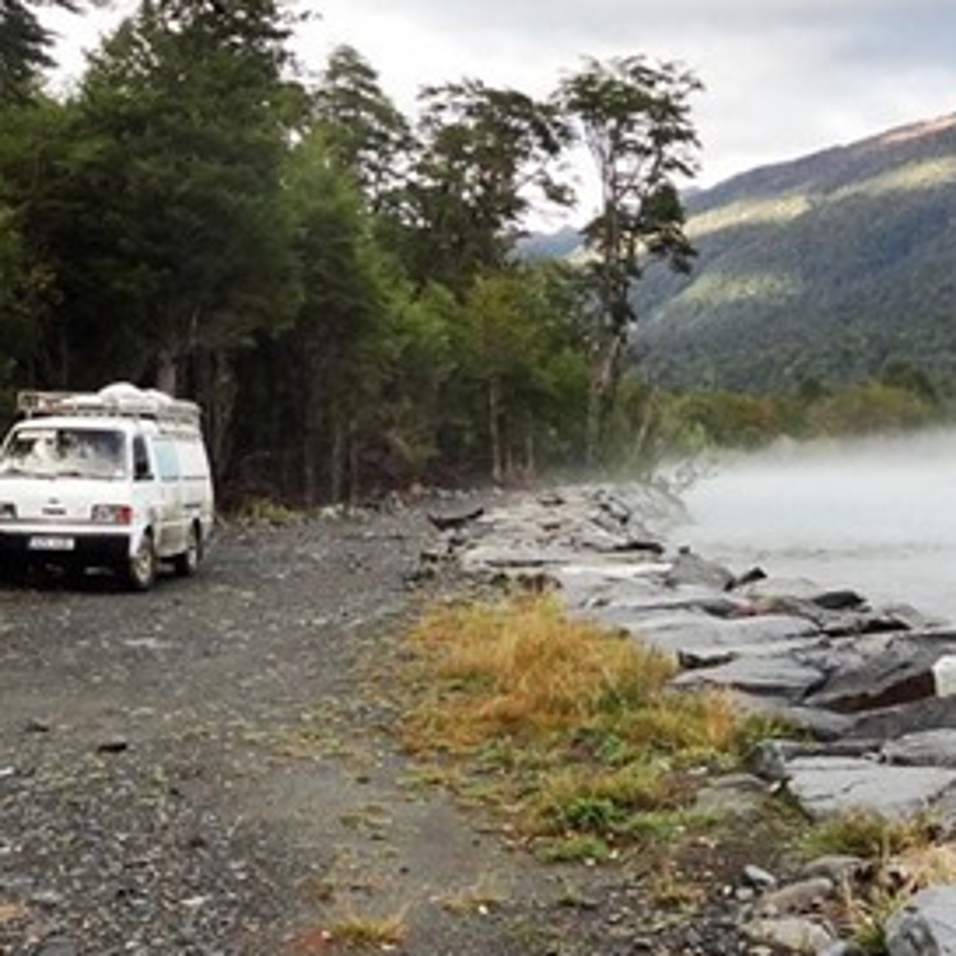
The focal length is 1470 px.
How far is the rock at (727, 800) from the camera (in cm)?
719.5
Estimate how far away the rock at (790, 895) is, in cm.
547.1
